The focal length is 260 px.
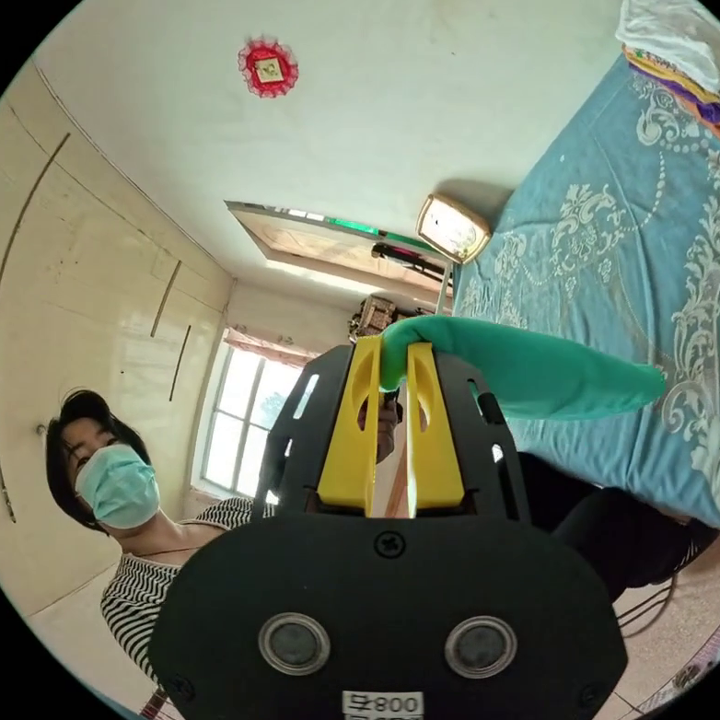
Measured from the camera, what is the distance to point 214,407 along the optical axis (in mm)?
4134

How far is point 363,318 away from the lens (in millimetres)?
2985

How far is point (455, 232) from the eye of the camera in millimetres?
1237

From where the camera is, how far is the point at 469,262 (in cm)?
136.8

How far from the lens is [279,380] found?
408.8 centimetres

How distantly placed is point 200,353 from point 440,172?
13.177 ft

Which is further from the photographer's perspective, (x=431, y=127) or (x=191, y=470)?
(x=191, y=470)

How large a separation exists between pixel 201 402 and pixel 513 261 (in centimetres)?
460.7

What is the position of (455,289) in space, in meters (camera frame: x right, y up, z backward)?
(0.598, 0.445, -1.516)

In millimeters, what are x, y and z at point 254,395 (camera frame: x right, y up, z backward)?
(-1760, -593, -4125)

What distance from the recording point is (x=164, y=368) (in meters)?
2.969

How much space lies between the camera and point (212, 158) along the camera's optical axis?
1193 mm

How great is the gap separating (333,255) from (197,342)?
2.608 metres

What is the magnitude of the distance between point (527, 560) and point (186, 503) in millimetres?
5428

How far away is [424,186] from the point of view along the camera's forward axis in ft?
3.592

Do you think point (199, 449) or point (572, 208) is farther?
point (199, 449)

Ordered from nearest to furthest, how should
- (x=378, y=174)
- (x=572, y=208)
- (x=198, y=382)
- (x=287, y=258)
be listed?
1. (x=572, y=208)
2. (x=378, y=174)
3. (x=287, y=258)
4. (x=198, y=382)

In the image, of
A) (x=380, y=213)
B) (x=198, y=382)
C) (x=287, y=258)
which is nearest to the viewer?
(x=380, y=213)

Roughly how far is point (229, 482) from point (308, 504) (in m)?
5.096

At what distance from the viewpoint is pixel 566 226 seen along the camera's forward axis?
20.13 inches

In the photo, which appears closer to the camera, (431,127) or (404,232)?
(431,127)

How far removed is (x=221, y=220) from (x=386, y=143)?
1931mm

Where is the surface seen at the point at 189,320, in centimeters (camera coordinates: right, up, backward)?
(-242.1, 51.0, -320.7)
